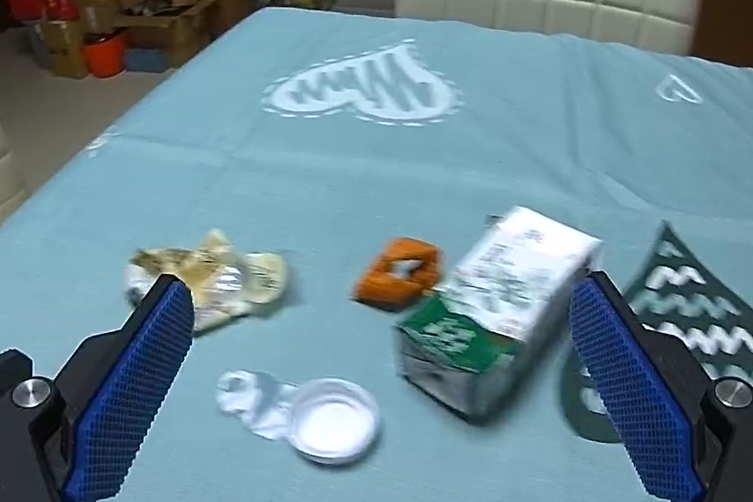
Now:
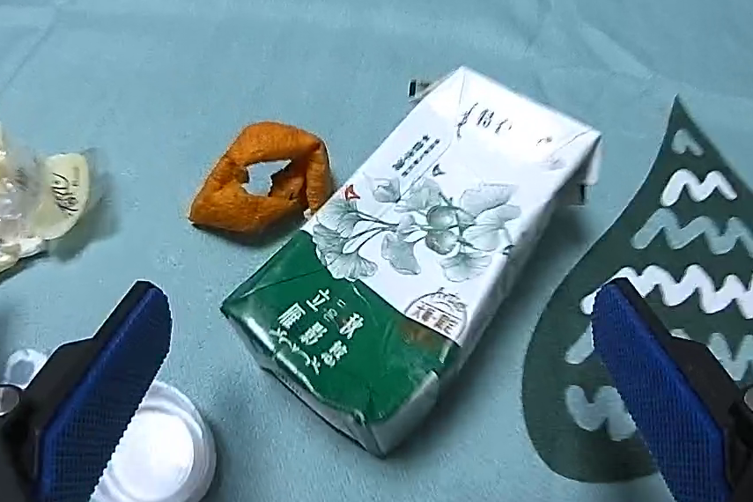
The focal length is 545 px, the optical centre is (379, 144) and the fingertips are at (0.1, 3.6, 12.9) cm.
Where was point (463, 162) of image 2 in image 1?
[521, 257]
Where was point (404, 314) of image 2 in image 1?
[490, 330]
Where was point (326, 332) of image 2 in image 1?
[447, 337]
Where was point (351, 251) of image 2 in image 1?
[460, 300]
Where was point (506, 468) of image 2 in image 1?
[548, 431]
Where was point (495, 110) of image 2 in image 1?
[540, 230]
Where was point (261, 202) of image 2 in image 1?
[403, 283]
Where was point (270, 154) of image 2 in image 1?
[408, 255]
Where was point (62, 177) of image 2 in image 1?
[261, 267]
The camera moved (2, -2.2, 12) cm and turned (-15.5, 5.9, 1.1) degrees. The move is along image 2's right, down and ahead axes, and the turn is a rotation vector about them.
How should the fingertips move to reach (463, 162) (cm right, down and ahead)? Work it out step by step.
Same point in image 1: (521, 257)
Lens distortion: too large to triangulate
Depth ≈ 14.7 cm
Right of the camera = (x − centre x) × depth ÷ focal length = (463 − 379) × 14.7 ÷ 545 = 2.3 cm
Down from the camera = (y − centre y) × depth ÷ focal length = (162 − 144) × 14.7 ÷ 545 = 0.5 cm
Offset = (right, down, depth) − fingertips = (2.3, 0.5, 14.7) − (0.1, 3.6, 12.9) = (2.2, -3.1, 1.8) cm
Between the fingers? no
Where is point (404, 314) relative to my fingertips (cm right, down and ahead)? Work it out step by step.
Same point in image 1: (490, 330)
Lens distortion: small
With the camera's turn undone = (490, 330) rotated by (15.5, -5.9, -1.1) degrees = (430, 173)
Disparity in y = 173 − 314 = -141 px
Pixels from centre = 173 − 144 = 29 px
Depth = (focal length × move down − pixels from centre × move ahead) ÷ disparity = (545 × (-2.2) − 29 × 12) ÷ (-141) = (-1199 − 348) ÷ (-141) = -1547 ÷ (-141) = 11.0 cm
Right of the camera ≈ 0.5 cm
Down from the camera ≈ 3.6 cm
Offset = (right, down, depth) − fingertips = (0.5, 3.6, 11.0) − (0.1, 3.6, 12.9) = (0.4, 0.0, -1.9) cm
Between the fingers? yes
